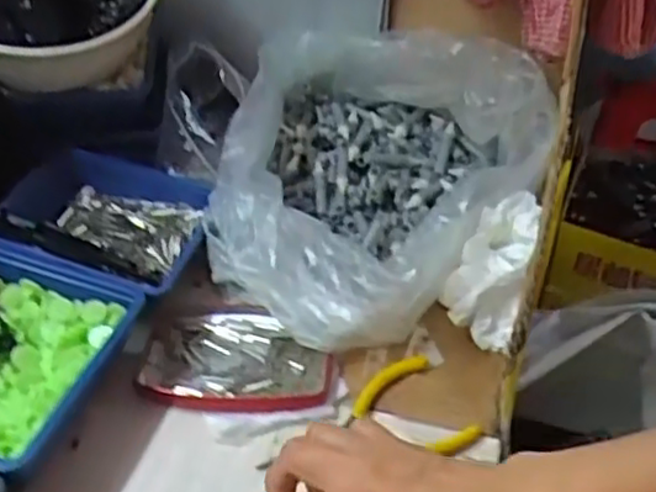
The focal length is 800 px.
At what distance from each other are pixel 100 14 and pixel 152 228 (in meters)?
0.161

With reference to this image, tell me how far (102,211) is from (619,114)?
2.758 feet

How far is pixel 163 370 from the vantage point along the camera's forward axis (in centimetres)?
52.2

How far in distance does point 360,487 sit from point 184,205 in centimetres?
31.1

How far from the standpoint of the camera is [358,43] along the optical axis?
630 mm

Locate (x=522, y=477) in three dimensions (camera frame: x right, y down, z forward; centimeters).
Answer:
(8.9, 10.7, 36.5)

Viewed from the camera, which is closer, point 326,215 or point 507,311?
point 507,311

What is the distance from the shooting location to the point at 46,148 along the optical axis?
1.985 feet

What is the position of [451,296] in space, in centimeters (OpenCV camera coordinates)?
(8.5, 3.5, 54.7)

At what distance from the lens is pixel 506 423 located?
480 millimetres

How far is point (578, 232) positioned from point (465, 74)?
0.517 meters

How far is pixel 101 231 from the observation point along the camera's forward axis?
59.5 centimetres

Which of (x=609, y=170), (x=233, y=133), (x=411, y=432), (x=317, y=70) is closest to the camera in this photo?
(x=411, y=432)

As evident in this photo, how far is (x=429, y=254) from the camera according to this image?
53.6cm

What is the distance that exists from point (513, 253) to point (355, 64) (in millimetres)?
203

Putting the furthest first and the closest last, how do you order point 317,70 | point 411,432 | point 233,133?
point 317,70 > point 233,133 > point 411,432

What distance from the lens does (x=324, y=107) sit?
689 millimetres

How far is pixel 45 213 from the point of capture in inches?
23.62

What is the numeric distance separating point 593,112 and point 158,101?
75.5 cm

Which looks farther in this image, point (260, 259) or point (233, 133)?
point (233, 133)

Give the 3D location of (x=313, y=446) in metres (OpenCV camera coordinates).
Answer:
(-0.007, 0.100, 0.394)

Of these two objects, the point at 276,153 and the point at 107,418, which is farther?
the point at 276,153

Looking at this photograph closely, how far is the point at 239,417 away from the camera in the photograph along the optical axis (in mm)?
480
